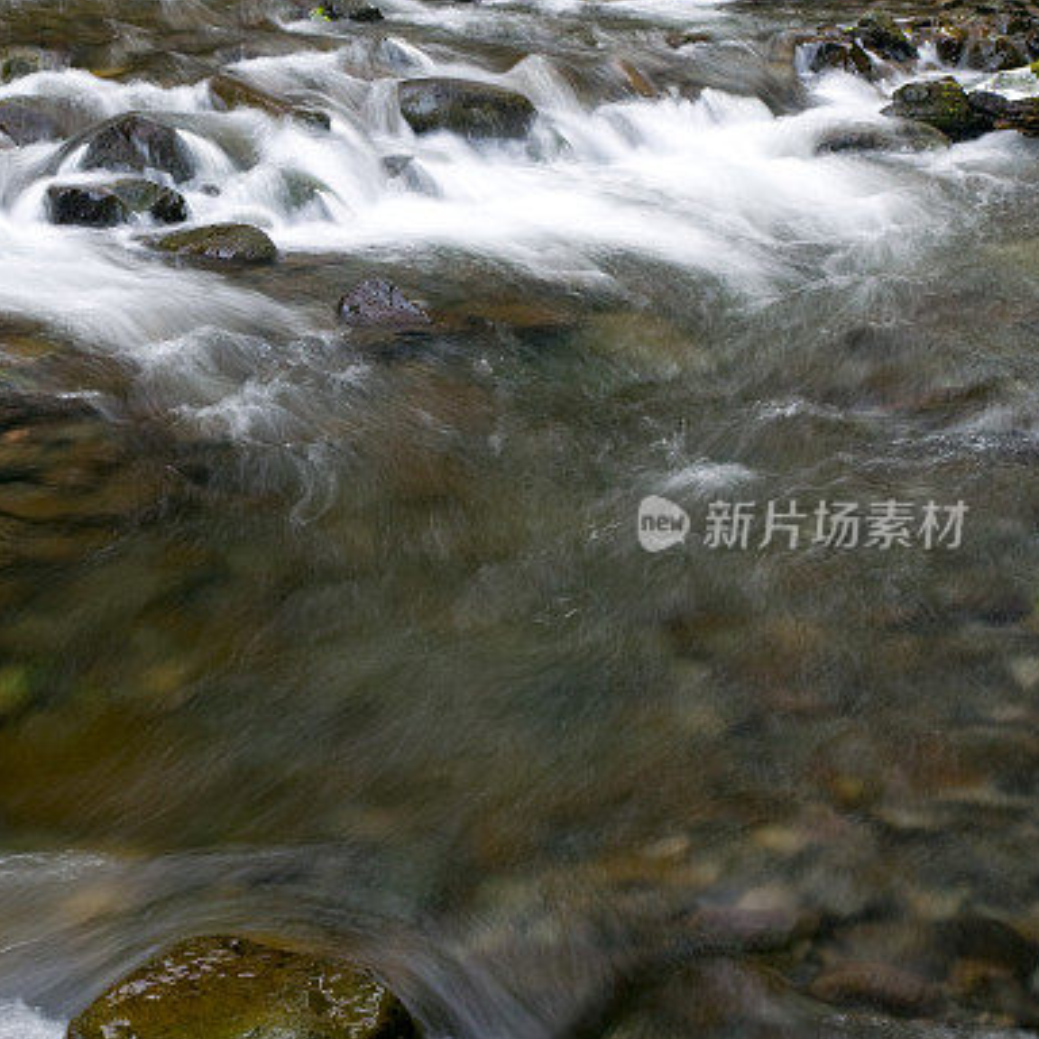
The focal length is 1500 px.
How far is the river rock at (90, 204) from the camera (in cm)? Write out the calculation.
Endpoints: (43, 205), (125, 209)
True size ≈ 33.5 cm
Size in pixels = √((125 − 43)² + (209 − 205)²) = 82 px
Depth = focal length × true size / size in pixels = 1500 × 33.5 / 82 = 612.8 cm
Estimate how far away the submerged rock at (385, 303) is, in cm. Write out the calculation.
Endpoints: (337, 305), (431, 316)
True size ≈ 34.8 cm
Size in pixels = √((431 − 337)² + (316 − 305)²) = 95 px
Depth = focal length × true size / size in pixels = 1500 × 34.8 / 95 = 549.5 cm
